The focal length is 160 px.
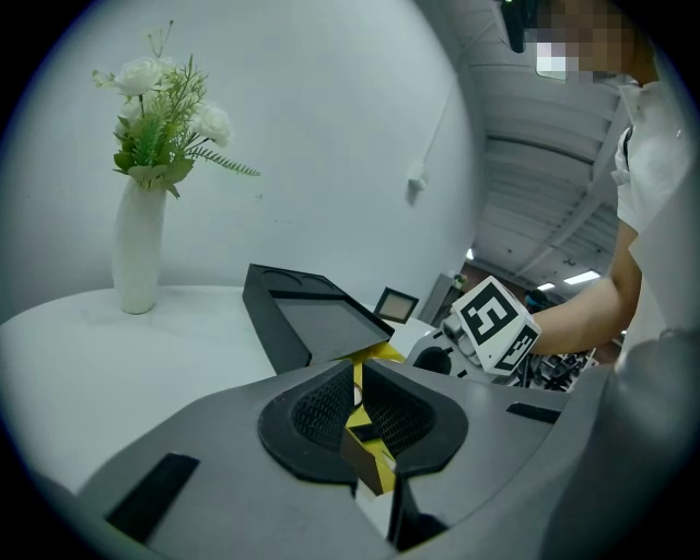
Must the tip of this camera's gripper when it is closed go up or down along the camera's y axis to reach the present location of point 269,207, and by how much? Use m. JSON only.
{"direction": "up", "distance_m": 0.223}

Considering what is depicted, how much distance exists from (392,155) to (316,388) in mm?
679

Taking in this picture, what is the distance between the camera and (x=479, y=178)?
4.175 ft

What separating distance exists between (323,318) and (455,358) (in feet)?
0.672

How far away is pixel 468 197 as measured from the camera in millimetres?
1210

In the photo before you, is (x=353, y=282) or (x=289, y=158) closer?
(x=289, y=158)

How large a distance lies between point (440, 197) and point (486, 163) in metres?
1.275

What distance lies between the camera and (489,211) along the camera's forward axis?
90.26 inches

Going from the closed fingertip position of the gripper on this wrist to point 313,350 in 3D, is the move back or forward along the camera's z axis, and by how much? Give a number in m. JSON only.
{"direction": "forward", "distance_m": 0.080}

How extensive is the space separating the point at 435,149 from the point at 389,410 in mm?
993

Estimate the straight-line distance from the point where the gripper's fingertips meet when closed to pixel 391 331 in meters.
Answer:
0.221

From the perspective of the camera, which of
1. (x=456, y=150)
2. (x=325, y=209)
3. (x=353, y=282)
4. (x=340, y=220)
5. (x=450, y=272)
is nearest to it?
(x=325, y=209)

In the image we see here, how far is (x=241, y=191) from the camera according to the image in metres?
0.289

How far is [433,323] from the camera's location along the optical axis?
5.458ft

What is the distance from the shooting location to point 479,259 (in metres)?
4.087

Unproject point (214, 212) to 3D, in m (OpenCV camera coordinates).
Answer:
(-0.284, -0.139, 0.271)

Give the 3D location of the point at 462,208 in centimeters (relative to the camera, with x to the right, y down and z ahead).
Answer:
(92.0, -60.1, 118.3)

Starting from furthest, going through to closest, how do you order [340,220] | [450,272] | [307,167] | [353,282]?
1. [450,272]
2. [353,282]
3. [340,220]
4. [307,167]

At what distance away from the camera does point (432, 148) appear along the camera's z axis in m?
0.624

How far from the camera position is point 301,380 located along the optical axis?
0.075 m

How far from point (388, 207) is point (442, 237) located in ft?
2.400

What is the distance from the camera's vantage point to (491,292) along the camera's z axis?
0.478 feet

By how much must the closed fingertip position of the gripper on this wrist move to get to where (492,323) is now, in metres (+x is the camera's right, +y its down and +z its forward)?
(0.131, -0.010, 0.023)

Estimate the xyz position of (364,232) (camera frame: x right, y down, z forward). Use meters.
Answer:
(0.044, -0.171, 0.585)

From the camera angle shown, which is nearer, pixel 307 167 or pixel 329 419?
pixel 329 419

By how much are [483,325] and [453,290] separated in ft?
5.776

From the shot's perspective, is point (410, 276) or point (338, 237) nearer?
point (338, 237)
